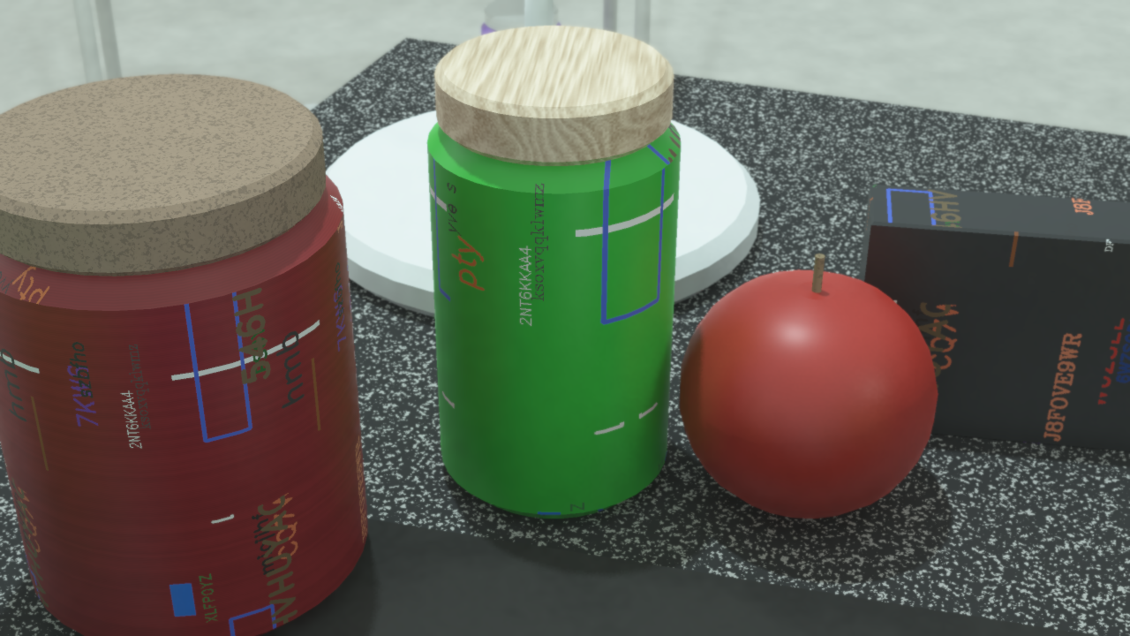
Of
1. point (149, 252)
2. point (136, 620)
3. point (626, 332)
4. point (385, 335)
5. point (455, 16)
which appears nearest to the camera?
point (149, 252)

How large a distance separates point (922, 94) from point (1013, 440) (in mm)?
1915

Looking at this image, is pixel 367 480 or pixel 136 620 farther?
pixel 367 480

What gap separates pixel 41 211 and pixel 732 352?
0.565 ft

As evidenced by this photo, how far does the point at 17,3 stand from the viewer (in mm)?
2619

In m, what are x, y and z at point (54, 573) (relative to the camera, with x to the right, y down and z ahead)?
(-0.120, 0.060, 0.357)

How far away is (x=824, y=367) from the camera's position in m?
0.38

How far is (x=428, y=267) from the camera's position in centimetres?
50.0

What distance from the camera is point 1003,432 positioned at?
445 mm

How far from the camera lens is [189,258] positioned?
0.31m

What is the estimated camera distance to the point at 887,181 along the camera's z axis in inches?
23.64

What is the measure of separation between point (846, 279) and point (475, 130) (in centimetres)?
11.1

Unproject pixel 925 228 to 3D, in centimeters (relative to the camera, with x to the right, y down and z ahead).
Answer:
(9.9, -2.5, 41.7)

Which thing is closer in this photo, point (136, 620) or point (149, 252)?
point (149, 252)

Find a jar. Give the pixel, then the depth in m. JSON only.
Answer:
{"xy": [553, 266], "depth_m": 0.369}

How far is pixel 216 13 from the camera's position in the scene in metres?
2.58

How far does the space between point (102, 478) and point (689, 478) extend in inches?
6.63

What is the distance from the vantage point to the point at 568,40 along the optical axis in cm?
39.1
